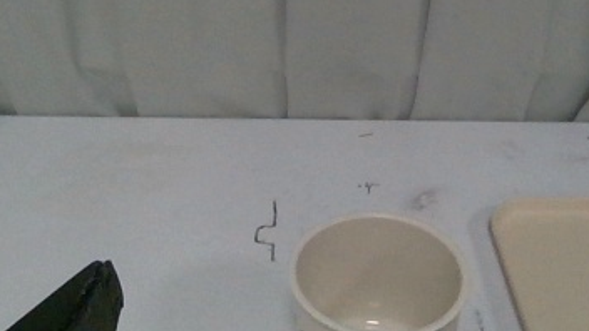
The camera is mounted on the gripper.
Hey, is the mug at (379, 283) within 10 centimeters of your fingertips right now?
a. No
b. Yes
a
